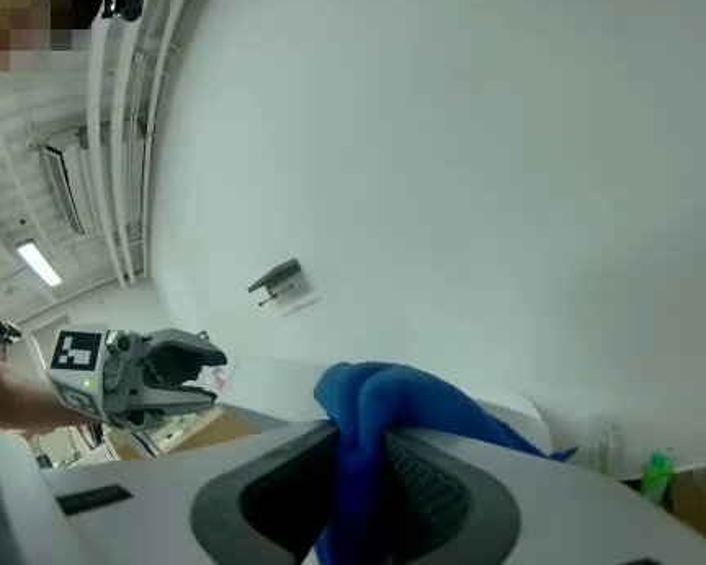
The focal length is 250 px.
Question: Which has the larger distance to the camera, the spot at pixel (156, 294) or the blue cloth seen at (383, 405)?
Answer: the spot at pixel (156, 294)

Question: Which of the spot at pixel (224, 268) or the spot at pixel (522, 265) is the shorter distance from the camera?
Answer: the spot at pixel (522, 265)

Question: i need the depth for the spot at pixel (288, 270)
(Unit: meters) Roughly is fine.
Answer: 0.95 m

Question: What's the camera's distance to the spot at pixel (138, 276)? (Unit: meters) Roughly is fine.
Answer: 3.62 m

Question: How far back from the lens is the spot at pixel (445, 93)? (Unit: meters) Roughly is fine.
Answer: 0.44 m

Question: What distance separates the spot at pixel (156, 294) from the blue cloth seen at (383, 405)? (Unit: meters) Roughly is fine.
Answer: 5.07 m

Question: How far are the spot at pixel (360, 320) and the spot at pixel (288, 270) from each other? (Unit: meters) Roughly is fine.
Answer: 0.35 m

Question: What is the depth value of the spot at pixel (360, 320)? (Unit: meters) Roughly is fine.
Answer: 0.81 m

